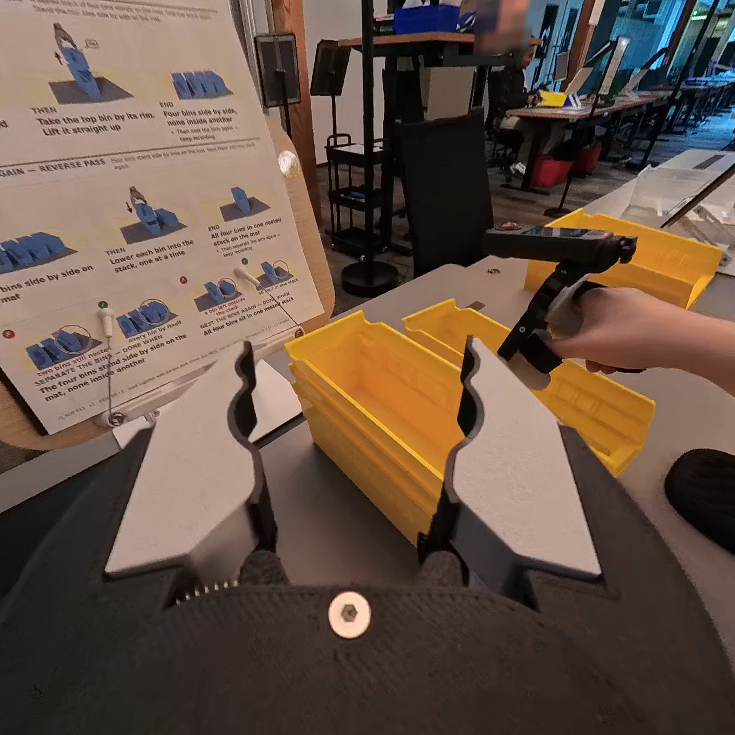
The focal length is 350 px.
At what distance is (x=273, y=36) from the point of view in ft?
6.301

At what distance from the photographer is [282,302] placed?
39.6 cm

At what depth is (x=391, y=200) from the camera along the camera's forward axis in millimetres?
2495

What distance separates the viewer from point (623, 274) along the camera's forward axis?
66.0 cm

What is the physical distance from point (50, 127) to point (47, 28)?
0.216 ft

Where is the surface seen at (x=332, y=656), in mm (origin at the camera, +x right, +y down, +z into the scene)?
(-5, 38, 46)

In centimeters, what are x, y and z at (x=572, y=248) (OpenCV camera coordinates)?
(18.3, -10.7, 32.0)

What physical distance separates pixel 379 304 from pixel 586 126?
4710mm

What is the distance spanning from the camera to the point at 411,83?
268.3 cm

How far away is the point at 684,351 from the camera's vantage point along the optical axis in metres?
0.279

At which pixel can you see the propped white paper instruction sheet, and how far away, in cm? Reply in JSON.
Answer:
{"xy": [90, 186], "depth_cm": 27.5}

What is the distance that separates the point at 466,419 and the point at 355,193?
8.919 ft

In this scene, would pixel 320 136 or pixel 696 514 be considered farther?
pixel 320 136

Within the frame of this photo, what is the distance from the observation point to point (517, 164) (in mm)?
4234

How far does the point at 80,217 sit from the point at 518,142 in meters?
5.016

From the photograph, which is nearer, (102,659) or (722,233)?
(102,659)

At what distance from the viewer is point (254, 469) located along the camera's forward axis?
7.7cm

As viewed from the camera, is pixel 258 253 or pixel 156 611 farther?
pixel 258 253
